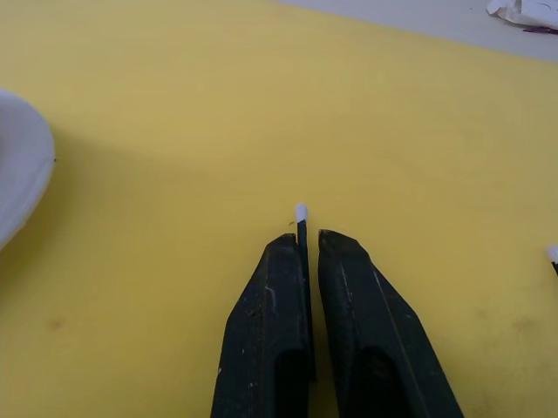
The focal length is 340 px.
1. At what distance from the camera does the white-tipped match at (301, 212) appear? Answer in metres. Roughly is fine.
Around 0.11 metres.
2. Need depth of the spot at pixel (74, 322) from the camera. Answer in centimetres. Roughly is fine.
Around 8 centimetres.
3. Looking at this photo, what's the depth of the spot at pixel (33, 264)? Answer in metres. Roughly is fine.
Around 0.09 metres.
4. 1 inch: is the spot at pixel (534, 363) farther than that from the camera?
Yes.
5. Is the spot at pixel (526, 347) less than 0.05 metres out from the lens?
No.
